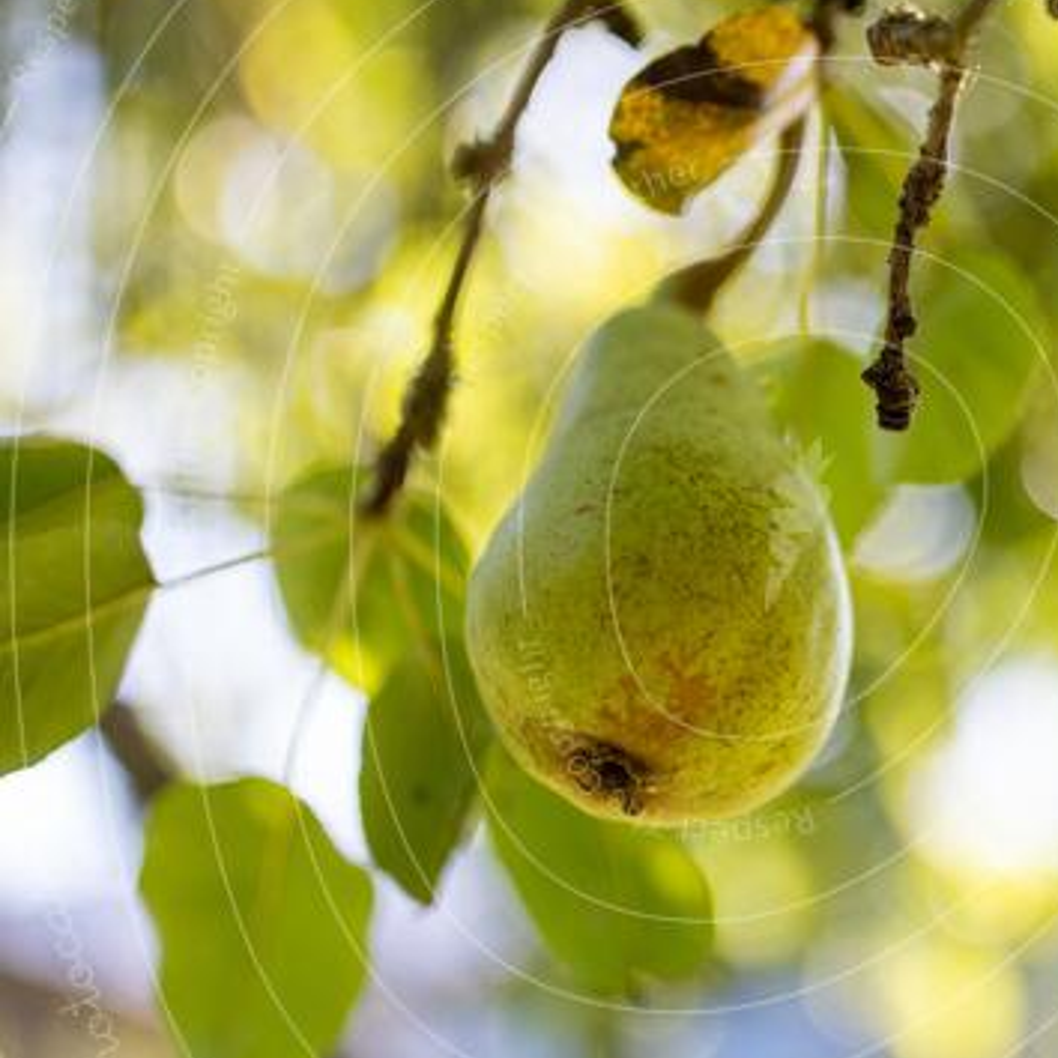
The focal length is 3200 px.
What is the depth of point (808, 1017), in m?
0.800
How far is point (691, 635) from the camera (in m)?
0.481
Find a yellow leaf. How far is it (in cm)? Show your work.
Position in the image: (709, 103)
Opposite edges: (623, 180), (802, 22)
Span in pixels = √((802 − 623)² + (180 − 22)²) = 239 px
Physical span ≈ 4.2 cm
Depth = focal length × physical span / span in pixels = 3200 × 4.2 / 239 = 56.2 cm
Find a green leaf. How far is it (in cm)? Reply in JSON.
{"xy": [252, 933], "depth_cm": 55.6}
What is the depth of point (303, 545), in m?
0.568
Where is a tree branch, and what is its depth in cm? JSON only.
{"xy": [560, 22], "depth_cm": 57.1}
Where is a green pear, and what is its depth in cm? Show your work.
Position in the image: (664, 590)
Opposite edges: (664, 297), (664, 823)
Span in pixels = 823 − 297 = 526 px
Physical span ≈ 8.0 cm
Depth = focal length × physical span / span in pixels = 3200 × 8.0 / 526 = 48.7 cm
